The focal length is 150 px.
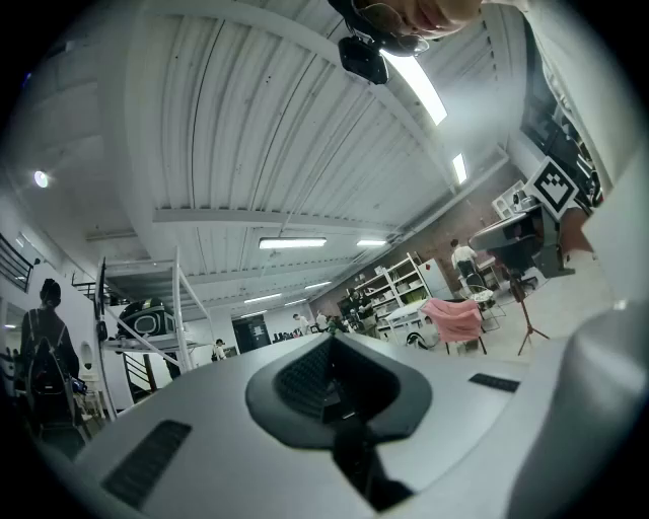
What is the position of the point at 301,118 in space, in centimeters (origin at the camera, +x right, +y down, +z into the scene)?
(-24.0, -131.5, 111.2)

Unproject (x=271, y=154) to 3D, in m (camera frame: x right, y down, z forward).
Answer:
(-0.582, -1.085, 1.350)

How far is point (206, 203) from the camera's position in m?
1.494

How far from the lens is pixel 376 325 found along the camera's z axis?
3.514m

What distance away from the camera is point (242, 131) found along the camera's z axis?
1017 millimetres

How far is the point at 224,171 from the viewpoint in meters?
1.283

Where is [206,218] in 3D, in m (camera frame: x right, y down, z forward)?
(-1.418, -0.478, 1.486)

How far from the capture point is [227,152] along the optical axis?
112.6 centimetres

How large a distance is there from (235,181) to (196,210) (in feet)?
1.997

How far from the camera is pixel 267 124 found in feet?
3.455

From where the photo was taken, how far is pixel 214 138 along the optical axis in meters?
0.949

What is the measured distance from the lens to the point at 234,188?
1.511 meters

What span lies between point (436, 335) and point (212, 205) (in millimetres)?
4126

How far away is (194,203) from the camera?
140.0cm

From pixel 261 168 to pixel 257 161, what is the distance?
3.84 inches
